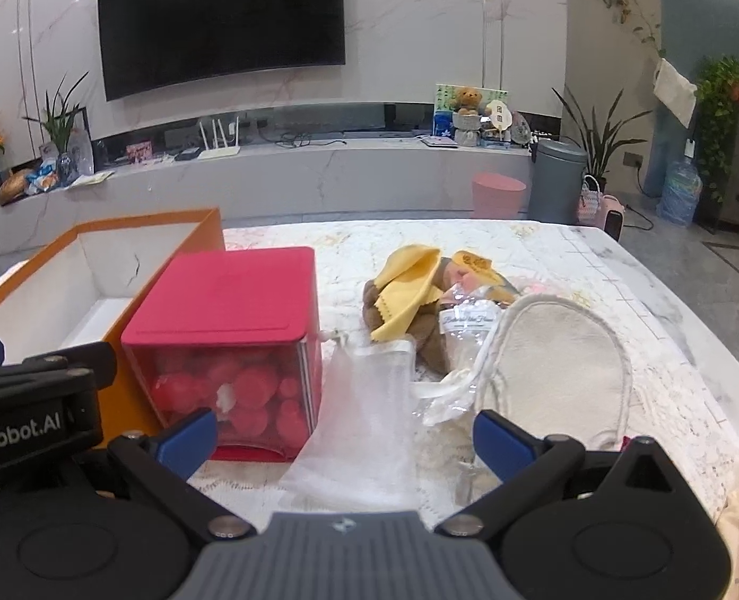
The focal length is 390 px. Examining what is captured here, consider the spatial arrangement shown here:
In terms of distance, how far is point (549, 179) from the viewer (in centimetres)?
158.6

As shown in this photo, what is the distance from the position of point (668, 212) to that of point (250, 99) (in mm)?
2552

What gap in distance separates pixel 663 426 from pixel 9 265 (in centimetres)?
255.7

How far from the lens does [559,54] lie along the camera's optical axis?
165.0 centimetres

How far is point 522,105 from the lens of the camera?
5.934 feet

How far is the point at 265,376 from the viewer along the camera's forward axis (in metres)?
0.233

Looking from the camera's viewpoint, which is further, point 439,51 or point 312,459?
point 439,51

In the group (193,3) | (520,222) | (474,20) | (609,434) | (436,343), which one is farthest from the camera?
(474,20)

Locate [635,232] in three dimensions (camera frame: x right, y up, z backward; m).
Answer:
(1.425, 0.374, -1.765)

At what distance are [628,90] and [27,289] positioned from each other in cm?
268.9

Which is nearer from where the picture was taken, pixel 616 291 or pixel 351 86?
pixel 616 291

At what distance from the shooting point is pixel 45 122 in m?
1.501

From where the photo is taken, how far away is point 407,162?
1.693 meters

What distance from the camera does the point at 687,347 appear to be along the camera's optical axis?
383mm

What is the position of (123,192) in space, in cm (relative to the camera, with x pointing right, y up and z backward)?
(-117.0, 53.2, -160.4)

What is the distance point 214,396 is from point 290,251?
0.123 meters

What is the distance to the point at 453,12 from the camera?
1.526 metres

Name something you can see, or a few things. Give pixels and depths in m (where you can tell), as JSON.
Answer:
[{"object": "clear packet", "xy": [464, 326]}, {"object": "cream mitt", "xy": [565, 363], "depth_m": 0.269}, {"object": "brown plush", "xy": [427, 337], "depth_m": 0.345}, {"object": "yellow cloth", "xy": [406, 289], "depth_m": 0.361}, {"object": "white mesh bag", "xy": [369, 422]}, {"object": "red lid", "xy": [231, 300], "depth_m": 0.243}]
